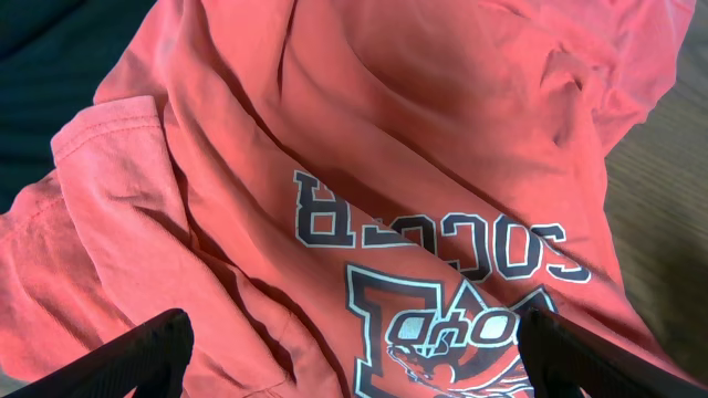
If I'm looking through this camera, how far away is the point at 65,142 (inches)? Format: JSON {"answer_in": 7.9}
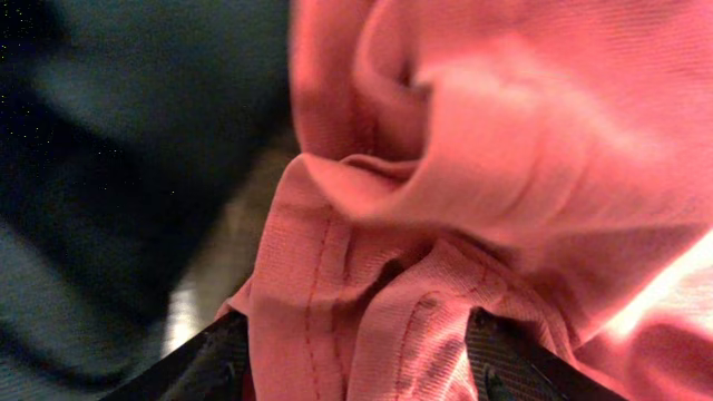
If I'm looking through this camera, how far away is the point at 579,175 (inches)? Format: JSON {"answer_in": 3.1}
